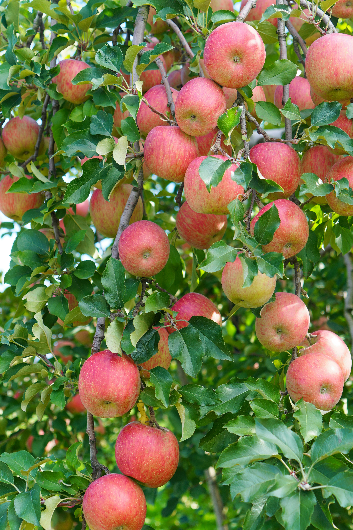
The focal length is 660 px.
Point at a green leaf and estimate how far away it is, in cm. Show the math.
Pixel: (246, 452)
Edge pixels: (218, 460), (274, 445)
Size in pixels = sqrt((274 - 218)^2 + (460 - 445)^2) = 58 px
True size ≈ 8.0 cm
Distance = focal length * true size / size in pixels = 660 * 8.0 / 58 = 91.0 cm
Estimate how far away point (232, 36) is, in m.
1.084
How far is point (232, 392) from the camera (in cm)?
107.8
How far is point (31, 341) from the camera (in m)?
1.199
